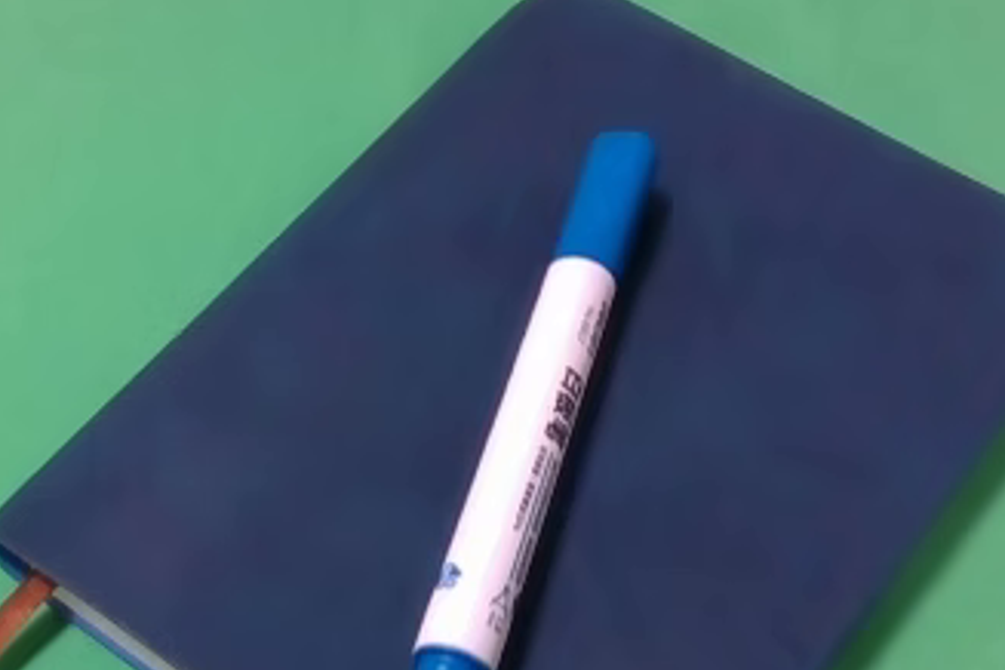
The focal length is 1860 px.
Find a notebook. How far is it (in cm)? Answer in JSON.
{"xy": [776, 422], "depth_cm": 40.2}
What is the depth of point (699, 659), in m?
0.372
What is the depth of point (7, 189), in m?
0.452
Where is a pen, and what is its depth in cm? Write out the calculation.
Position in the image: (539, 416)
Endpoints: (498, 410), (574, 435)
Size in the image = sqrt((574 - 498)**2 + (435 - 410)**2) = 80 px
Actual size ~ 1.7 cm
Distance from the camera = focal length * actual size / size in the image = 1860 * 1.7 / 80 = 39.5 cm
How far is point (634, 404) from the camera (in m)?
0.405
